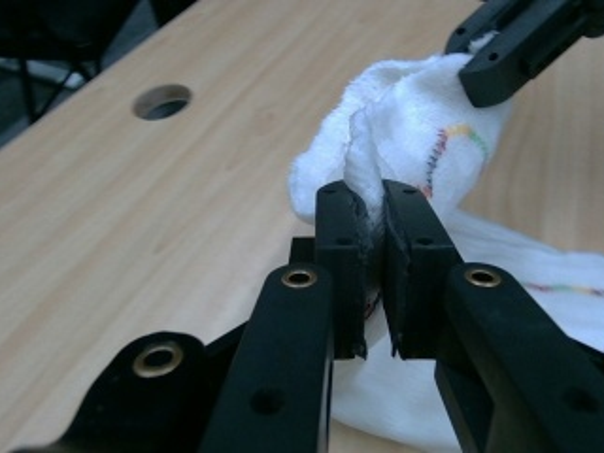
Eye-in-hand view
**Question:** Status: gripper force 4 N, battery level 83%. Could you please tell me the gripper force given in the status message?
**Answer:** The gripper force is 4 N.

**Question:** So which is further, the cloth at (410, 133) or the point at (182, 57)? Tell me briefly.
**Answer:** The more distant is the point at (182, 57).

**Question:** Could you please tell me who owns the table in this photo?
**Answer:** Can't tell from the photo.

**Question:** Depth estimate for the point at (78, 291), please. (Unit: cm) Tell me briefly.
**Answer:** Somewhere near 24.7 centimeters.

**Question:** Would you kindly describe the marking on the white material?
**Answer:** A multicoloured stitched line

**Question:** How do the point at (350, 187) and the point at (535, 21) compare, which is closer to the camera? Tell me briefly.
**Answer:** The point at (350, 187) is in front.

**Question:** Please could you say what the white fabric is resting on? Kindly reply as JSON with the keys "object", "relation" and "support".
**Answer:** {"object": "white fabric", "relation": "on", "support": "table"}

